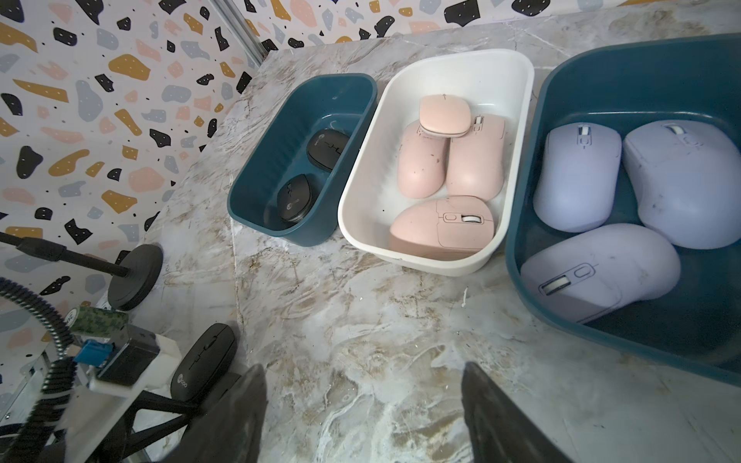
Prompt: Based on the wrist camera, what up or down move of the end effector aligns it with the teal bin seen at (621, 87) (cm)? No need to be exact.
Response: 9 cm up

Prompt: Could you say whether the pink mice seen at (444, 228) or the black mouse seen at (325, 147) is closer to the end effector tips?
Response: the pink mice

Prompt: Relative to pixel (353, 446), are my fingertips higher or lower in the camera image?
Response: higher

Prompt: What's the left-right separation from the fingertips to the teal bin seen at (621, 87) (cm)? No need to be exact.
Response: 24 cm right

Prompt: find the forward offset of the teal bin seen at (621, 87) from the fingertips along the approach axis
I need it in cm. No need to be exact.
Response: approximately 22 cm

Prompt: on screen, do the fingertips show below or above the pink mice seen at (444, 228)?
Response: below

